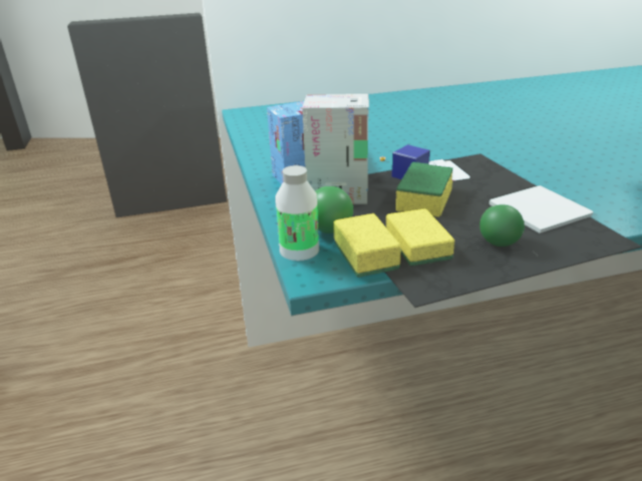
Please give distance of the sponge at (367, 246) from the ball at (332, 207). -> 8.9 centimeters.
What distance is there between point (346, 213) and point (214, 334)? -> 113.6 centimeters.
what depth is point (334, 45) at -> 130.6 centimeters.
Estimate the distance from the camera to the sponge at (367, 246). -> 67.1 centimeters.
